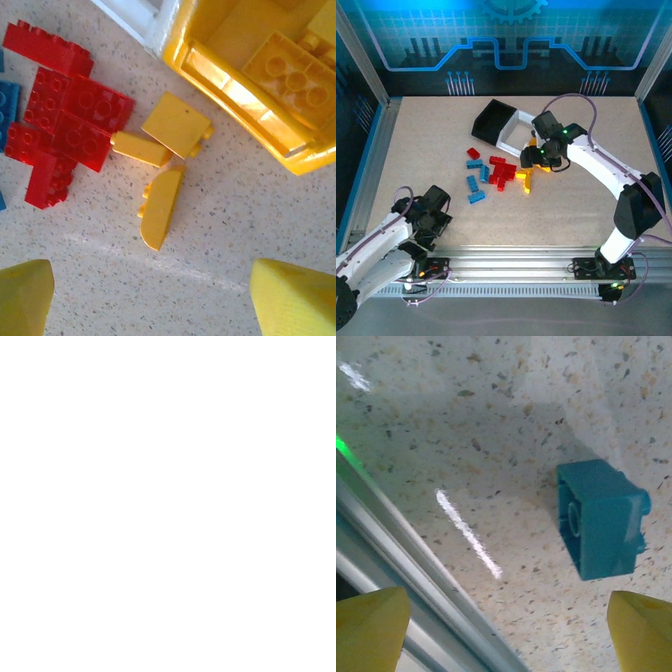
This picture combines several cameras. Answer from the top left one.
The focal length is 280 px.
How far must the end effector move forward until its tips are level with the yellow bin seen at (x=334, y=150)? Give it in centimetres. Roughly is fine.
About 7 cm.
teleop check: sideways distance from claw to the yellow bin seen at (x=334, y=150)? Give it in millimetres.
Right: 99 mm.
